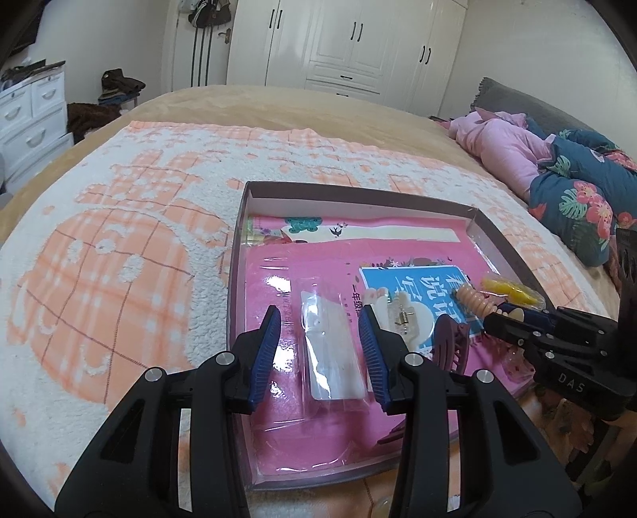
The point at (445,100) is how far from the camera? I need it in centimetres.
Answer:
214.5 centimetres
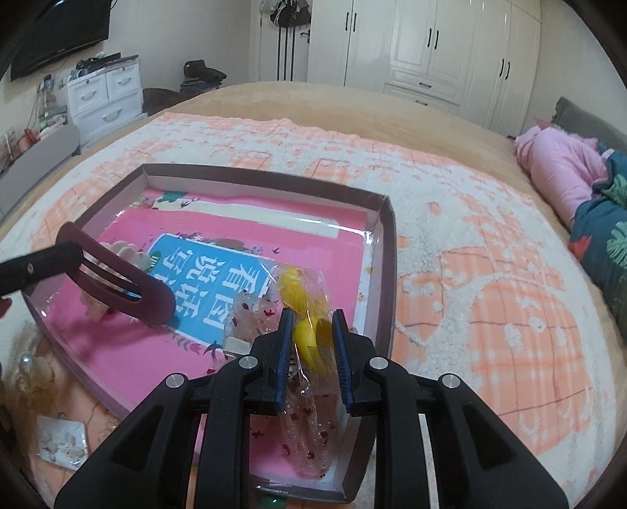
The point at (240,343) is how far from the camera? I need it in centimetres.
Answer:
12.1 centimetres
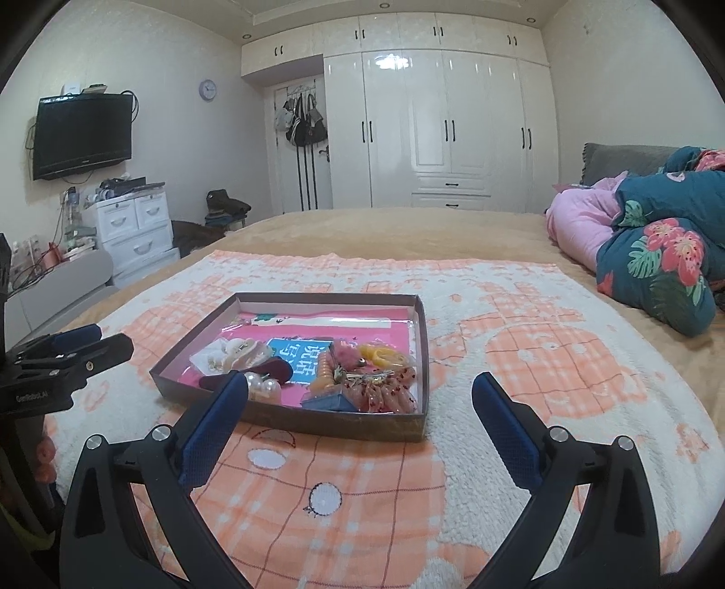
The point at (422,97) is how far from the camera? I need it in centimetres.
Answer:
209.1 centimetres
